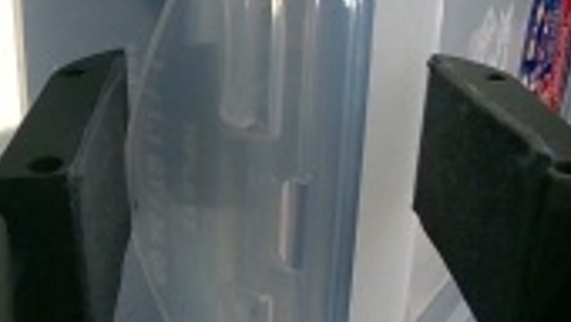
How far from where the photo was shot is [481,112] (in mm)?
94

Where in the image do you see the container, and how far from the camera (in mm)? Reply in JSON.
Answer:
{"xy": [357, 31], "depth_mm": 101}

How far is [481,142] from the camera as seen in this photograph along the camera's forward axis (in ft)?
0.305

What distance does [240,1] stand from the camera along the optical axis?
0.348 ft

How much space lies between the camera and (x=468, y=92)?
0.323ft

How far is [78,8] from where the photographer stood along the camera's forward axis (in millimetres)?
145

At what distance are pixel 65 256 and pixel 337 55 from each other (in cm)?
4.6

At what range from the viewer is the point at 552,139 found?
8.6cm

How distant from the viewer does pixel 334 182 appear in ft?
0.348

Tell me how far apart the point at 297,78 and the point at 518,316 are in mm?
43

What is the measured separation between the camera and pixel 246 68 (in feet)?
0.357

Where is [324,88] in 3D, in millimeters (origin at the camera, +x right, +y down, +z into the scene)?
(5, -10, 103)

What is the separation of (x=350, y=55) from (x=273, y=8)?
0.042ft

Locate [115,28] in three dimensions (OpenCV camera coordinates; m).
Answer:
(-0.033, -0.026, 0.139)
